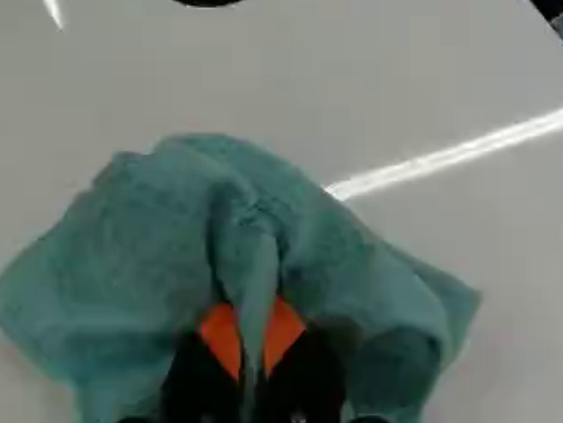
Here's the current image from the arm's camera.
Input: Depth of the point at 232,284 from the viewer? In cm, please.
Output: 15.6 cm
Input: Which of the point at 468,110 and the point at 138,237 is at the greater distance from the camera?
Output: The point at 468,110
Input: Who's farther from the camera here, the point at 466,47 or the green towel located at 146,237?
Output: The point at 466,47
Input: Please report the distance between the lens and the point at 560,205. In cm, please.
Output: 25.3 cm
